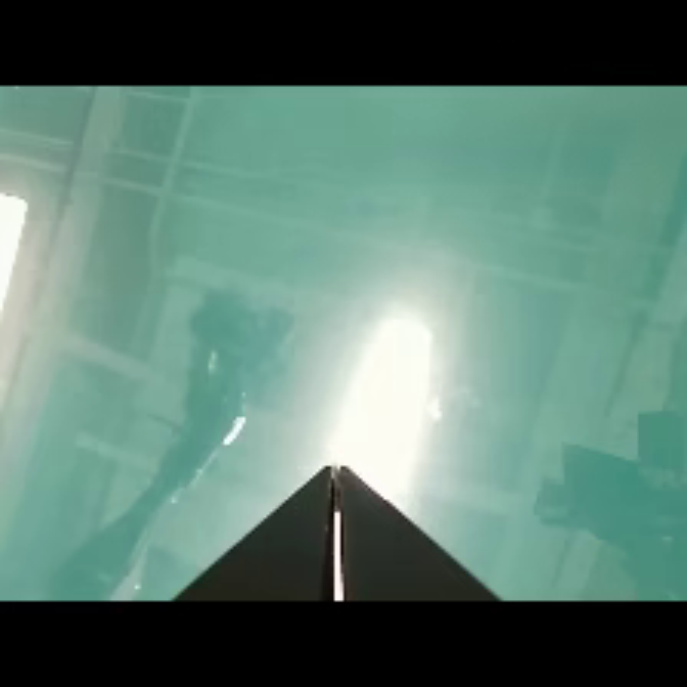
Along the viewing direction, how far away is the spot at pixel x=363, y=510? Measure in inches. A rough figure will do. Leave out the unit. 6
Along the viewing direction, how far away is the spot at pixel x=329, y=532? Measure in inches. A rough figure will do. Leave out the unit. 5
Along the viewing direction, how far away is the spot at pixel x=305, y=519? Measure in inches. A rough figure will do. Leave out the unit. 5
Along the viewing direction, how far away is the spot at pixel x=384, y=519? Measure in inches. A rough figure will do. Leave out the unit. 5
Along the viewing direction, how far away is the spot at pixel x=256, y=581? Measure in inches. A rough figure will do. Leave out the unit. 4
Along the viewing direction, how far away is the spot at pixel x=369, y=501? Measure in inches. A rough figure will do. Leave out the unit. 6
